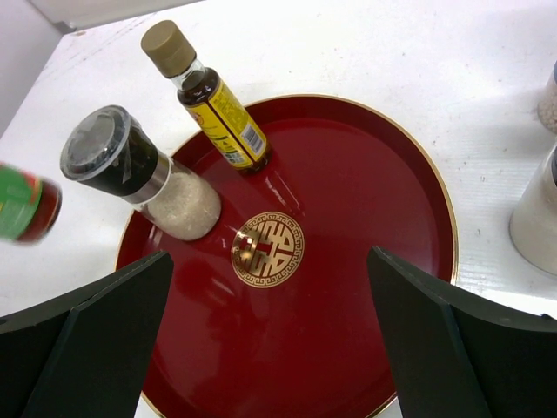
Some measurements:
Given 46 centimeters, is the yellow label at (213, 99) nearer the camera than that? yes
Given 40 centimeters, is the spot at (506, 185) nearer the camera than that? yes
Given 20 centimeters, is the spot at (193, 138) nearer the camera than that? no
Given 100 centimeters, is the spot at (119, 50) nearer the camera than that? yes
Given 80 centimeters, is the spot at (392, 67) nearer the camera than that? yes
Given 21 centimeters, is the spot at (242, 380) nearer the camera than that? no
